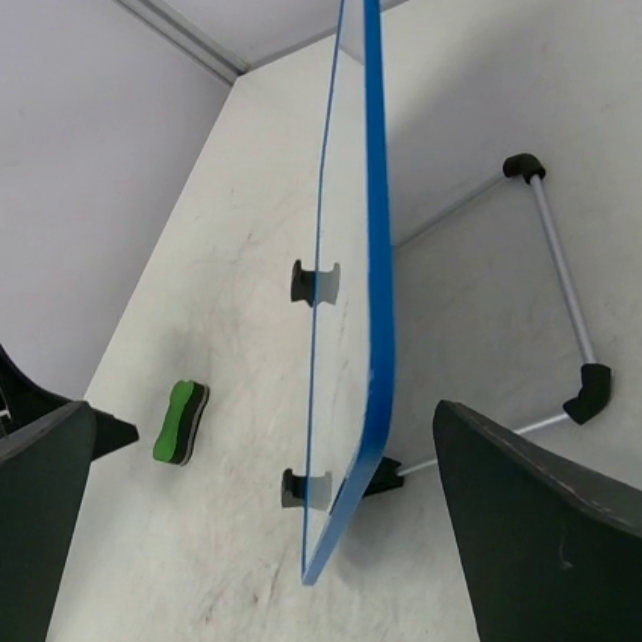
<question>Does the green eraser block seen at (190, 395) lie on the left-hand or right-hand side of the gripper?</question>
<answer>Left</answer>
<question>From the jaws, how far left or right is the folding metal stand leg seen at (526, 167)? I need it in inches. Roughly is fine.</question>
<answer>Right: 5 in</answer>
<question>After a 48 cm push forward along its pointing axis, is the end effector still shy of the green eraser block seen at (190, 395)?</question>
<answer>No</answer>
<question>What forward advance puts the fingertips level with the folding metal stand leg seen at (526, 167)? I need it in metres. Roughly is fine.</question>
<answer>0.19 m</answer>
